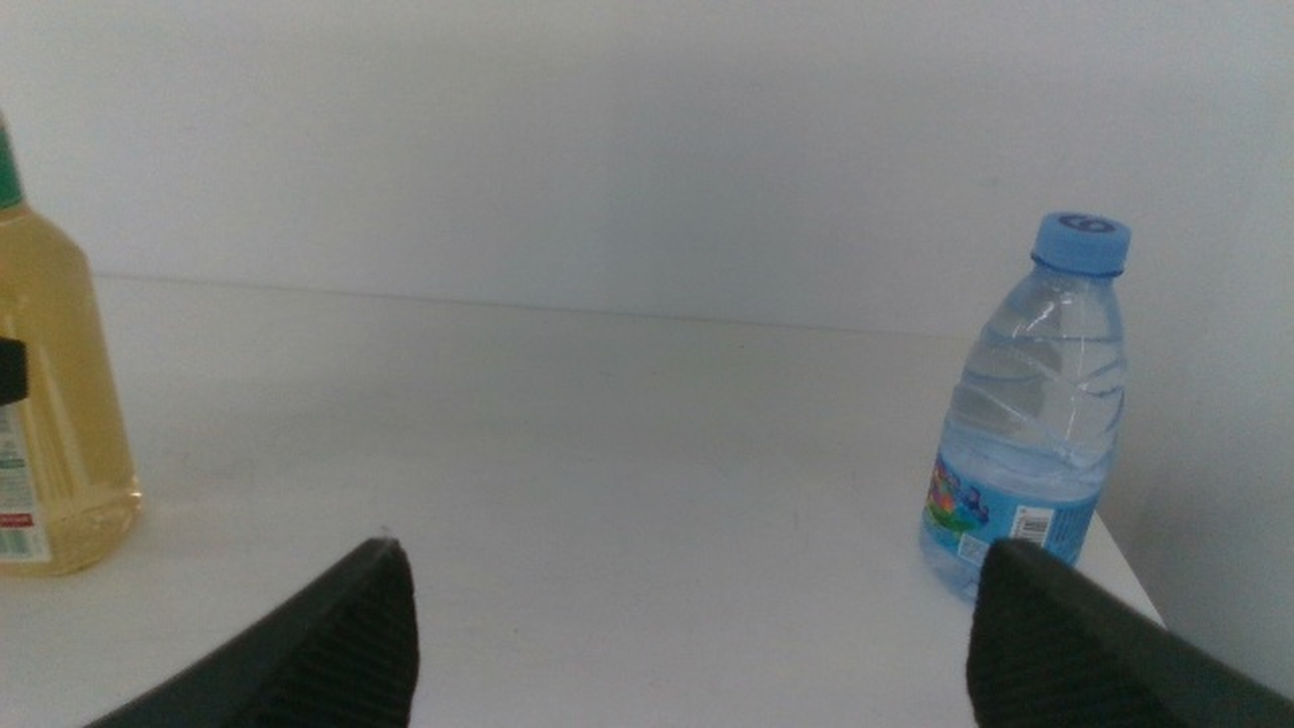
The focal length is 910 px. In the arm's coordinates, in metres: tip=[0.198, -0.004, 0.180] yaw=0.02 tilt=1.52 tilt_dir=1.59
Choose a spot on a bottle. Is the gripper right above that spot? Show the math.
Bottle: at (1036, 411)
Where the gripper would land: below the image
Error right in the image ≈ 0.147 m
Error up in the image ≈ 0.225 m
Image right, in the arm's axes = (cos(yaw), sin(yaw)) = (cos(0.02), sin(0.02)) = (1.000, 0.020)
Image up, in the arm's axes = (-sin(yaw), cos(yaw)) = (-0.020, 1.000)
Move = error right * image right + error up * image up = 0.147 * (1.000, 0.020) + 0.225 * (-0.020, 1.000) = (0.142, 0.228) m
Target = tip + move = (0.198, -0.004) + (0.142, 0.228) = (0.340, 0.224) m
Length of the move = sqrt(0.142^2 + 0.228^2) = 0.269 m
Lined up (within 0.02 m)? 0.269 >= 0.02, so no
